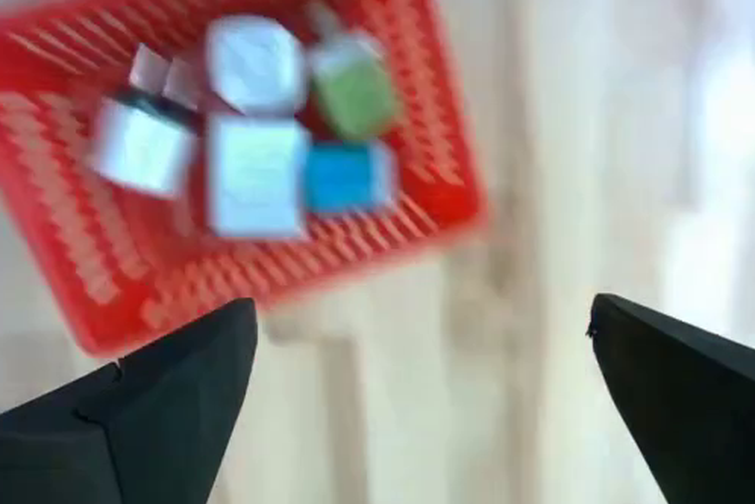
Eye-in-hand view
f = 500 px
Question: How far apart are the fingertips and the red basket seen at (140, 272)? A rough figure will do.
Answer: 6 inches

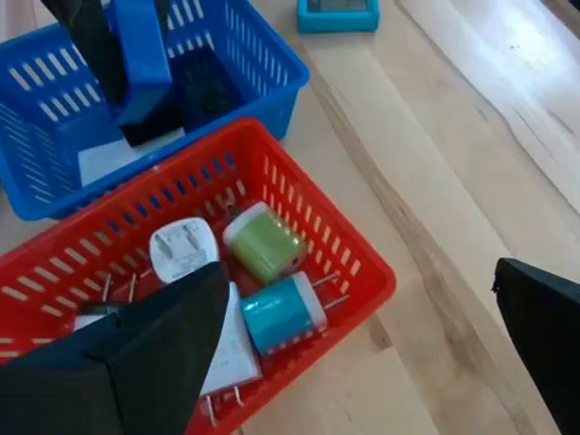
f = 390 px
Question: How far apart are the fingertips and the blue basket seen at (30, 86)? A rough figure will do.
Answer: 10 inches

